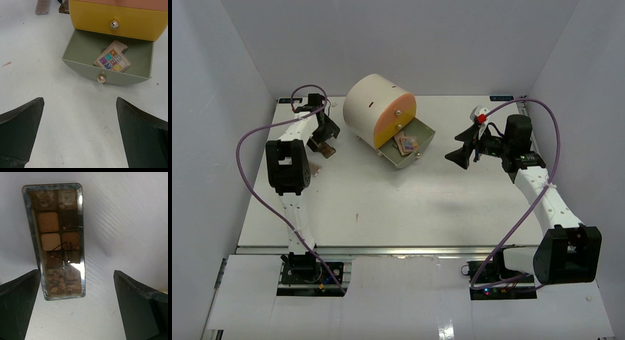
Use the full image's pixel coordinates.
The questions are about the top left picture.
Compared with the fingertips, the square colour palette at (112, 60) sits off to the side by 8.0 cm right.
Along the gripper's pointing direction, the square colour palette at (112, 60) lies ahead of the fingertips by 21.1 cm.
